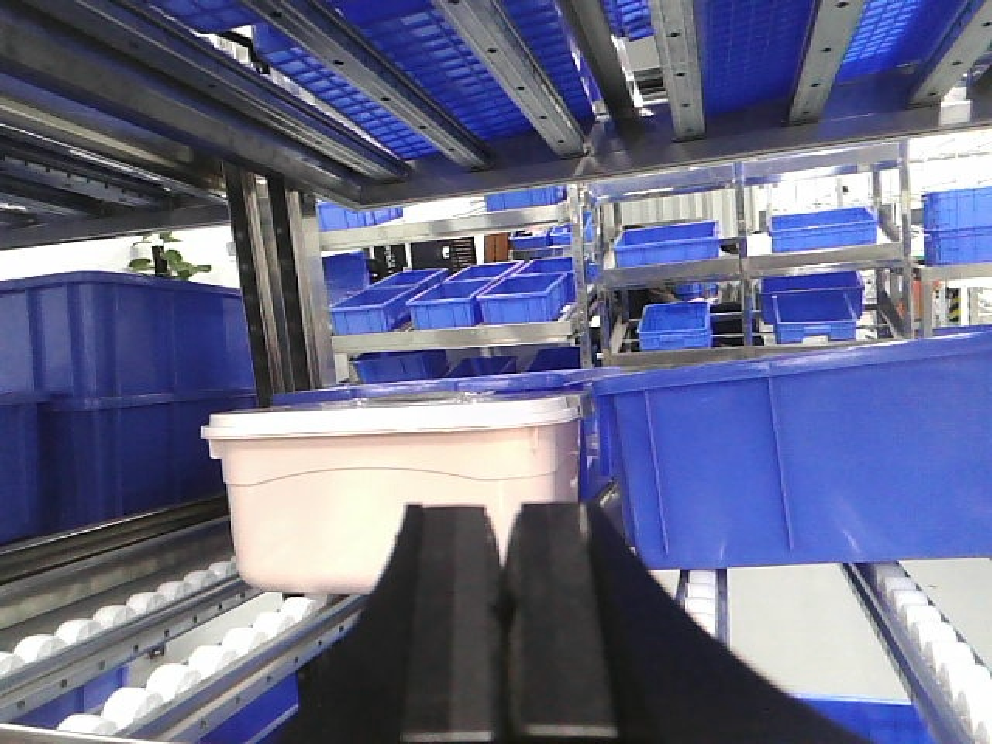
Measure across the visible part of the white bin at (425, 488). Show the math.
Actual span ≈ 29.1 cm
Endpoints: (231, 511), (579, 470)
Apparent span = sqrt((579 - 231)^2 + (511 - 470)^2) = 350 px
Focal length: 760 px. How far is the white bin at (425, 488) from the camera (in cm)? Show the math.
Distance from the camera = focal length * actual span / apparent span = 760 * 29.1 / 350 = 63.2 cm
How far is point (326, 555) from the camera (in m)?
0.612
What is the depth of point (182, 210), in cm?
127.2
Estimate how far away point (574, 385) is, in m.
0.705
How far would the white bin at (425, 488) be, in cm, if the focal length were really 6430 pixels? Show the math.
Distance from the camera = focal length * actual span / apparent span = 6430 * 29.1 / 350 = 534.6 cm
